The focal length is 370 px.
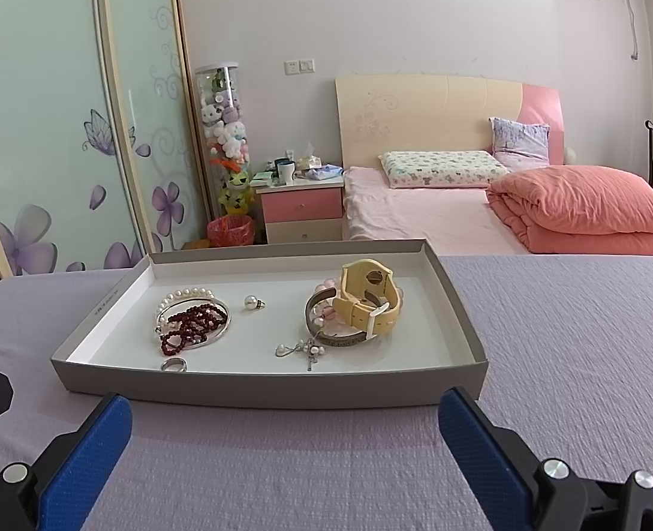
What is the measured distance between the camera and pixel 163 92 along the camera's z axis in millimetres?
1708

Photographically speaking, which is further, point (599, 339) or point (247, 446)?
point (599, 339)

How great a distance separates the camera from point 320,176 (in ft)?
6.558

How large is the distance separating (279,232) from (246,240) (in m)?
0.195

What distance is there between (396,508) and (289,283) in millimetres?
261

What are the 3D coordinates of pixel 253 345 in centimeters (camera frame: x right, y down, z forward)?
(-6.0, 6.7, 29.9)

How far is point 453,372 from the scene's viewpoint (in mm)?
214

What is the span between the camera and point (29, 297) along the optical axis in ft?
1.337

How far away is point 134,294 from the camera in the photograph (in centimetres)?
37.3

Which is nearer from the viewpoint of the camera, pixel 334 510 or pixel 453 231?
pixel 334 510

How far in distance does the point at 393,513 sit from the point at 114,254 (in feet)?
4.791

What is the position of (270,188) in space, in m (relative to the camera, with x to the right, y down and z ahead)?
(-0.299, -0.417, 1.958)

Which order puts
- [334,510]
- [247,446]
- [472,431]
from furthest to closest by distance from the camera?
[247,446], [334,510], [472,431]

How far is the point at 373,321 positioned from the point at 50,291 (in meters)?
0.451

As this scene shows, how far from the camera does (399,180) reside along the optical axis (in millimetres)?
1758

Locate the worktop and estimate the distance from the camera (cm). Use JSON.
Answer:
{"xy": [587, 377], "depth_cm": 23.3}

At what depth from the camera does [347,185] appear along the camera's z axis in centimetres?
191.9

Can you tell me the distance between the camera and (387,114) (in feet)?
6.681
